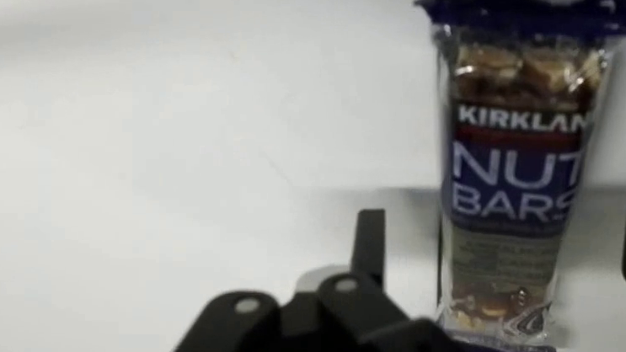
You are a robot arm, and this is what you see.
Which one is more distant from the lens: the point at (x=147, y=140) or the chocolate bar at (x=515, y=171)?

The point at (x=147, y=140).

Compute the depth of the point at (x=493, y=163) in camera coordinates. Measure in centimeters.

14 centimeters.

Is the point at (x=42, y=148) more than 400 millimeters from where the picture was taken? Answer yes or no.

No.

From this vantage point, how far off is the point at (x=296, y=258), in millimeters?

209 millimeters.

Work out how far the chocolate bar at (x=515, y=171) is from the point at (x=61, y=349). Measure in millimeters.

237 millimeters.

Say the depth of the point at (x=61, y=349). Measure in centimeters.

30 centimeters.

